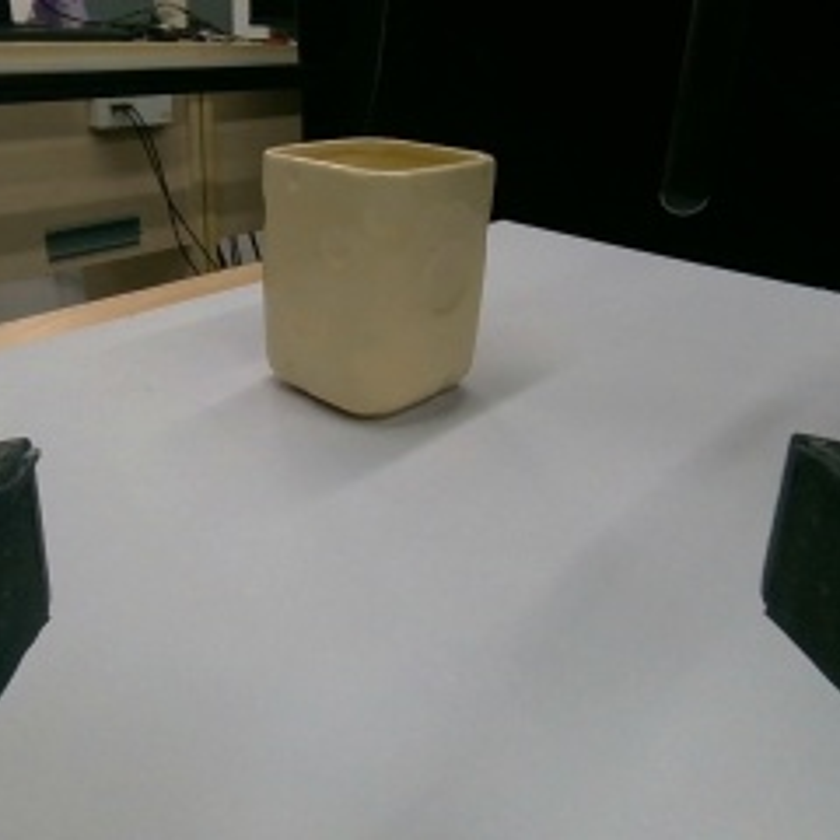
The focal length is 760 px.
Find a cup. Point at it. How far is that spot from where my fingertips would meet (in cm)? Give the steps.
Where the fingertips would meet: pixel (392, 464), depth ≈ 11.2 cm
Cup: pixel (379, 271), depth ≈ 30.6 cm
Ahead = object depth - fingertip depth = 30.6 - 11.2 = 19.4 cm
Right of the fingertips ≈ 1.4 cm
Down from the fingertips ≈ -6.6 cm
Distance = √(ahead² + right² + down²) = √(19.4² + 1.4² + (-6.6)²) = 20.5 cm
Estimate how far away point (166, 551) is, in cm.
25.7
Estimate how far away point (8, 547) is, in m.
0.08
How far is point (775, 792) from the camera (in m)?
0.18
